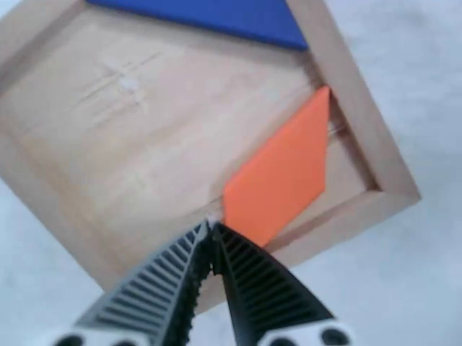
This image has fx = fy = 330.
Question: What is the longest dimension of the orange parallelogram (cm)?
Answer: It comes to about 4.8 cm.

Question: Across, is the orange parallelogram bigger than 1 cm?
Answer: yes

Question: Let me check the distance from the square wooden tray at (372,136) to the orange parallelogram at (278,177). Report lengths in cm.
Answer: Close to 3.4 cm.

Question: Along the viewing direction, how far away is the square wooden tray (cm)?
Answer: The depth is 11.1 cm.

